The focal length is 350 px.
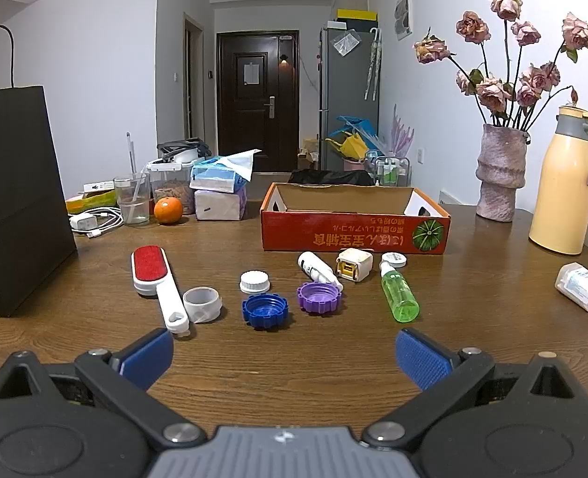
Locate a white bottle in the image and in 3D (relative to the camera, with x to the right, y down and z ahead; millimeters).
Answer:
(318, 270), at (34, 43, 483)

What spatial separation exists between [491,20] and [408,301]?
4.514ft

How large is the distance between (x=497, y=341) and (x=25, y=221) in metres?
0.690

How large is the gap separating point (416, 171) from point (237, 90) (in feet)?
11.196

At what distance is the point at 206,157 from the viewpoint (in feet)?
2.745

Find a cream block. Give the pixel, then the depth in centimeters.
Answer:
[353, 264], 49.6 centimeters

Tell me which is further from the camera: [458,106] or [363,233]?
[458,106]

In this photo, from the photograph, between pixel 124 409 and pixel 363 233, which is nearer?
pixel 124 409

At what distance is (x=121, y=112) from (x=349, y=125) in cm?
201.8

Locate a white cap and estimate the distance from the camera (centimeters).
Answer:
(255, 281), 46.6 centimeters

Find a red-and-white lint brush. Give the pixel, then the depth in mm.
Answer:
(156, 286), 440 mm

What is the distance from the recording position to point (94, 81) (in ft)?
8.334

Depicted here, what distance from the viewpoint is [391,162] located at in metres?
2.175

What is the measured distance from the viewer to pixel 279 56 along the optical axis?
450.2 cm

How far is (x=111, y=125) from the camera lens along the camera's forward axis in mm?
2693

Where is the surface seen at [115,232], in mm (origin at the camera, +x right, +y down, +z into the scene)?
(-382, -15, 684)

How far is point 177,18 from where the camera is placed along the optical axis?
291.5 centimetres

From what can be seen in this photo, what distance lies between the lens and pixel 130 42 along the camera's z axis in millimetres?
2448

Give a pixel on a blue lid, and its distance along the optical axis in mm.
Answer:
(264, 310), 417 mm

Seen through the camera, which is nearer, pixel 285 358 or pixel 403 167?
pixel 285 358

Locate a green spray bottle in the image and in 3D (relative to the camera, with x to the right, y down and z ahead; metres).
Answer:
(400, 291), at (0.132, 0.064, 0.418)

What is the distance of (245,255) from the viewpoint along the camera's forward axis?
58.6cm

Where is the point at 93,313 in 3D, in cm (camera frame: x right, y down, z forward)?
(-26.6, 9.8, 40.3)
